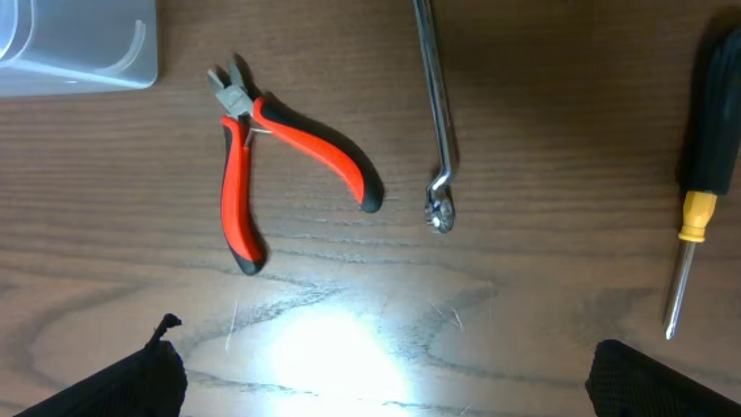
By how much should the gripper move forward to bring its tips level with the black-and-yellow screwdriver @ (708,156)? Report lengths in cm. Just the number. 11.8
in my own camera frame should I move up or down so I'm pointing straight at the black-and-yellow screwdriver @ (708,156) up
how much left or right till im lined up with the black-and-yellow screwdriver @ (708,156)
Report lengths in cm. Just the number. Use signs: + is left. -14.9
